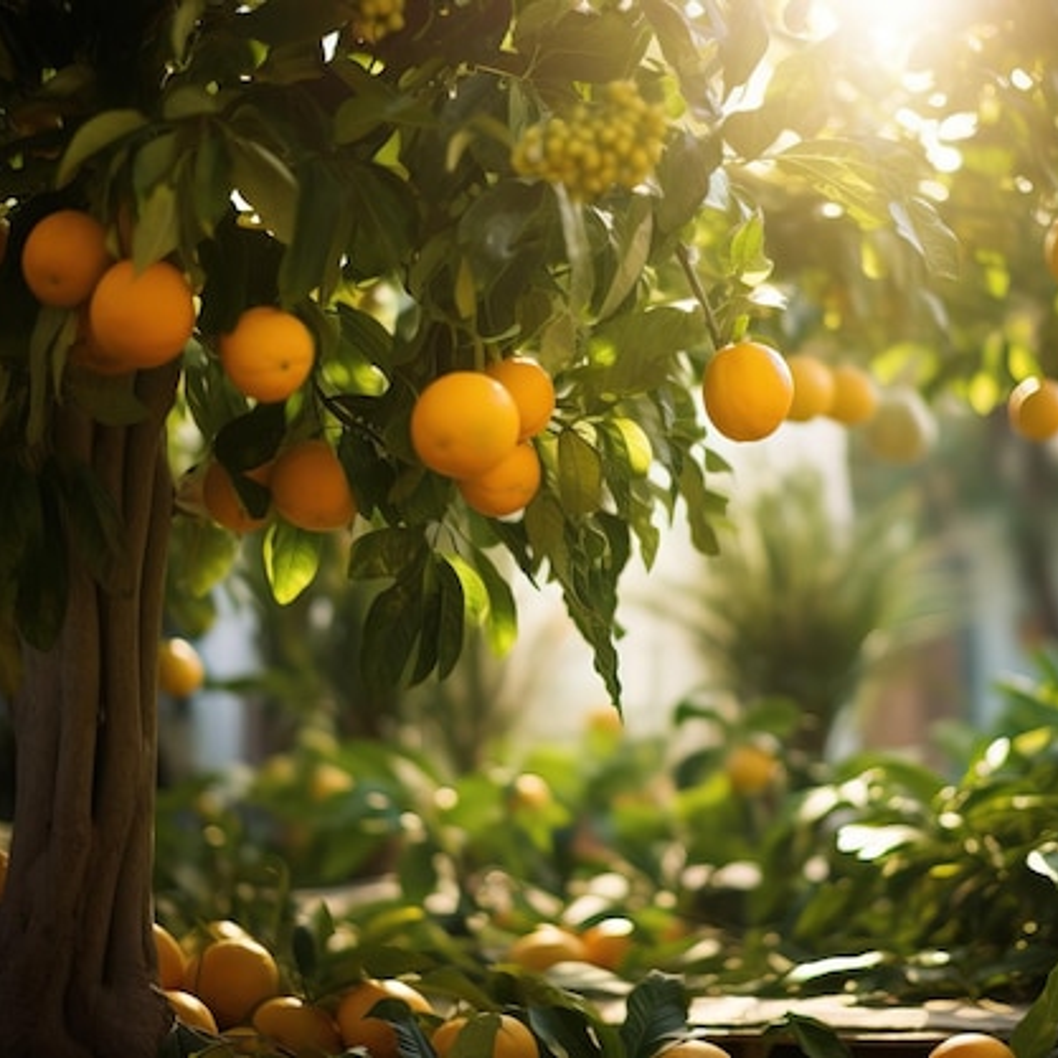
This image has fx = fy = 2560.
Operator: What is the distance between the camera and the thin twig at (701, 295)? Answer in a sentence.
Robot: Seen from the camera, the thin twig at (701, 295) lies at a depth of 1.801 m.
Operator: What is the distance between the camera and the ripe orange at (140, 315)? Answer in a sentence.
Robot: Seen from the camera, the ripe orange at (140, 315) lies at a depth of 1.667 m.
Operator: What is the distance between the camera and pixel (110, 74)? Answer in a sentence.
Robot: Seen from the camera, pixel (110, 74) lies at a depth of 1.764 m.
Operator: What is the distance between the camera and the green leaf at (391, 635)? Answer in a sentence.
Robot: Seen from the camera, the green leaf at (391, 635) lies at a depth of 1.927 m.
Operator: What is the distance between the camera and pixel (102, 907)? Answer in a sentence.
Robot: Seen from the camera, pixel (102, 907) lies at a depth of 2.027 m.
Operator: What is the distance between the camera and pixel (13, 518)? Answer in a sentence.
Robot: Seen from the camera, pixel (13, 518) lies at a depth of 1.810 m.
